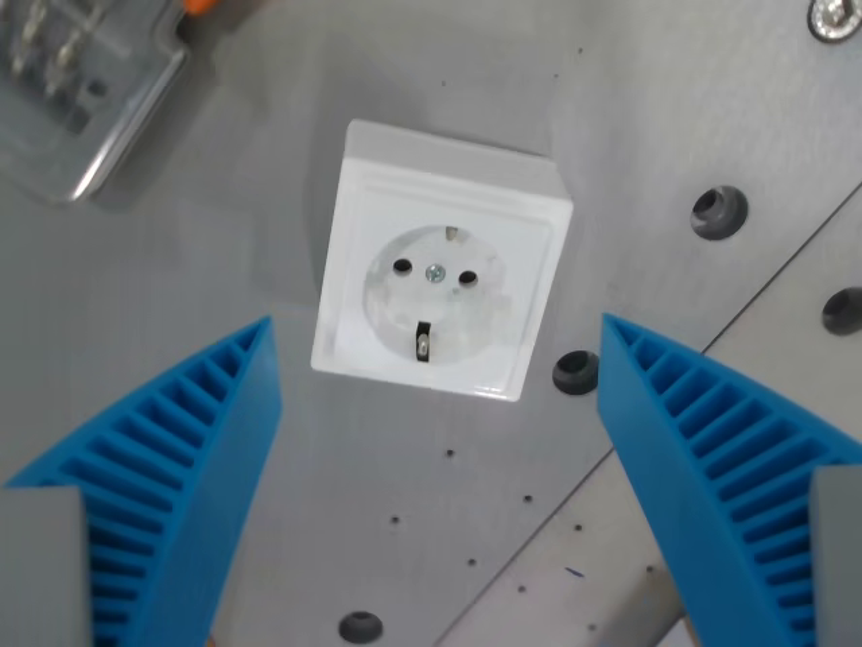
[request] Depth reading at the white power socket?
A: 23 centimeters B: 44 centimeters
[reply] A
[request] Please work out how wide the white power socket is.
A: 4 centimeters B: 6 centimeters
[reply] B
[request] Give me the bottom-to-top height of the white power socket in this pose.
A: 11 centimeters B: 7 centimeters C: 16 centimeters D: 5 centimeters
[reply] D
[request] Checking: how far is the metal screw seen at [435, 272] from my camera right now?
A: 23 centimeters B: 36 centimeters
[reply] A
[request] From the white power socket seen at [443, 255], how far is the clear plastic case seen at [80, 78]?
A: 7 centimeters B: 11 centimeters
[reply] B
